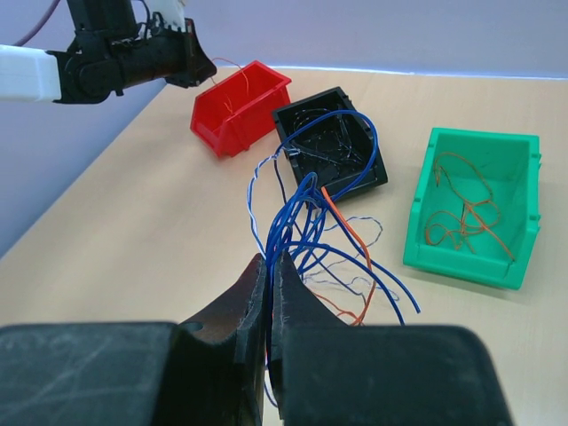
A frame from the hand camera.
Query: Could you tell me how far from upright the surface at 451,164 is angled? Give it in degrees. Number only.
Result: 4
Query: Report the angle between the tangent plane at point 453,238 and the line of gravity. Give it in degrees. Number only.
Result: 88
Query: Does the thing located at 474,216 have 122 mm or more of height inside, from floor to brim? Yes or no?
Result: no
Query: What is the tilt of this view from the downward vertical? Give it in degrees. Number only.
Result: 40
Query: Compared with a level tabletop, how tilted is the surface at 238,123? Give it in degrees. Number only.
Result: 84
